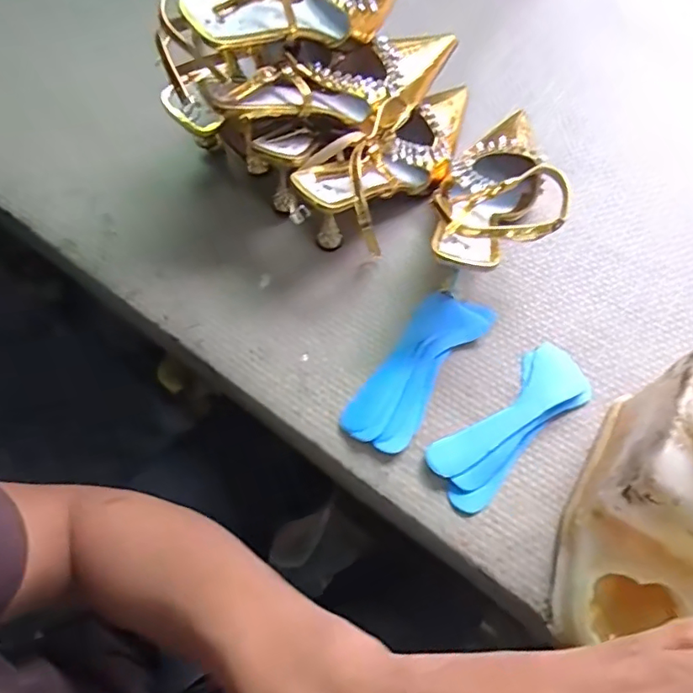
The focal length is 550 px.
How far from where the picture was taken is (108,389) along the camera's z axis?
1.50 m

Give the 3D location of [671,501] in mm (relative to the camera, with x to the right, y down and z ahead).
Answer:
(189, 90, 318)

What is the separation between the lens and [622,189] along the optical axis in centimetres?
57.5

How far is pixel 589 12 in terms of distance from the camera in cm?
67.7

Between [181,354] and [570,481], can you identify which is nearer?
[570,481]

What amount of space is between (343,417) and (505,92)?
1.364 ft

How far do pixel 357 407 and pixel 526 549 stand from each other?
0.17 m

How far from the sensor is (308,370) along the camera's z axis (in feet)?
1.59

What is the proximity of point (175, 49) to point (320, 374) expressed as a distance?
0.994ft

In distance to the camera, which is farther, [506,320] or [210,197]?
[210,197]

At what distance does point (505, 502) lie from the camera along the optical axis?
43.0 cm

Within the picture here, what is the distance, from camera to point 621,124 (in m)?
0.62

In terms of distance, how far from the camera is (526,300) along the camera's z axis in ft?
1.69

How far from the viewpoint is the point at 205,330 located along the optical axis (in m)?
0.50

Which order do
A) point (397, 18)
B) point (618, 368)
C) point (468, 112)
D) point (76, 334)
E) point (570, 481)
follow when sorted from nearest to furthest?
point (570, 481) < point (618, 368) < point (397, 18) < point (468, 112) < point (76, 334)

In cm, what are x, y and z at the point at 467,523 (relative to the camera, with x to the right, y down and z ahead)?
(9.3, 13.6, 42.0)

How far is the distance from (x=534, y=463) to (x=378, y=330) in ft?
0.57

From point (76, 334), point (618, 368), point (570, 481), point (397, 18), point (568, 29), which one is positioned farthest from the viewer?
point (76, 334)

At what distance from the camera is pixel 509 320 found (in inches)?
19.81

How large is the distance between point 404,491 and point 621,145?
0.46 meters

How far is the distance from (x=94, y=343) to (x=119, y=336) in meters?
0.08

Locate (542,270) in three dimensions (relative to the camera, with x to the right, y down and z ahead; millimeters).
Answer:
(189, -73, 528)

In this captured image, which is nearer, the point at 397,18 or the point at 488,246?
the point at 488,246
